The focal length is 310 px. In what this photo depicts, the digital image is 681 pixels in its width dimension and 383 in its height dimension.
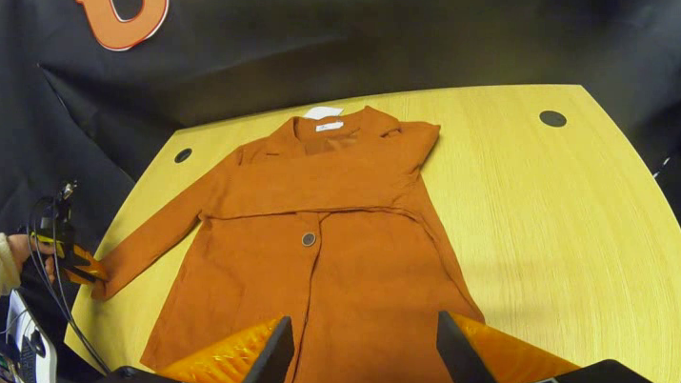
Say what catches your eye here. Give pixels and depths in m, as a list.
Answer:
- wooden table (572, 220): 0.321 m
- orange garment (325, 268): 0.380 m

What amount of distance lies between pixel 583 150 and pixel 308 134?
1.733 feet

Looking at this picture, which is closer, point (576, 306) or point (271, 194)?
point (576, 306)

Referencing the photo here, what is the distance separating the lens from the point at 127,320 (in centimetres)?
40.1

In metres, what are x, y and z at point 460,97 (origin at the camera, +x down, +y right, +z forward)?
(-0.227, 0.252, 0.585)

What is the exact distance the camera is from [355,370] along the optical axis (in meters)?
0.275

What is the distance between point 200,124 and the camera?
80.7 centimetres

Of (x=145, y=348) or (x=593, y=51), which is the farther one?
(x=593, y=51)

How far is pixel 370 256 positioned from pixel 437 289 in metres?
0.097

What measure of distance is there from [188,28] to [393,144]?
513 millimetres

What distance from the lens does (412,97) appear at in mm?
626

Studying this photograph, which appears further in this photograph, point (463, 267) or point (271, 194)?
point (271, 194)

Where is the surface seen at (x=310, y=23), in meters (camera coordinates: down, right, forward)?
(-0.362, -0.065, 0.500)

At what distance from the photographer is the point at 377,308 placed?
324mm

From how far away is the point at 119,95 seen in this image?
26.20 inches

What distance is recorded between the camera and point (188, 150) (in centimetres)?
76.6

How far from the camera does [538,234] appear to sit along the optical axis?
32.9 cm

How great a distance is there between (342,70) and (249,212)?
15.02 inches
